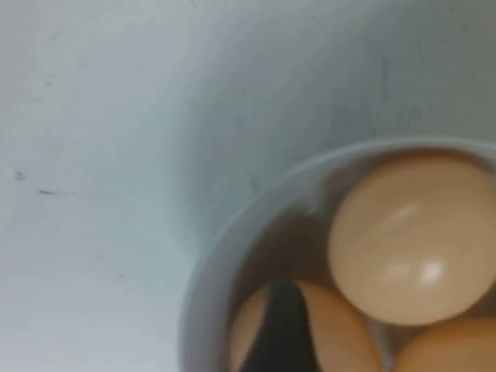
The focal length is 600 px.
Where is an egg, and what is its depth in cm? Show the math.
Pixel: (419, 239)
Edges: (420, 155), (420, 324)
Span in the image = 324 − 155 = 169 px
True span ≈ 4.6 cm
Distance from the camera = focal length × true span / span in the image = 600 × 4.6 / 169 = 16.3 cm
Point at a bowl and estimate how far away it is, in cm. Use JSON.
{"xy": [275, 240], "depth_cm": 20.0}
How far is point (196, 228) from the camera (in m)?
0.219
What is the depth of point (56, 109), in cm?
22.7
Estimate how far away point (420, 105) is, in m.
0.193
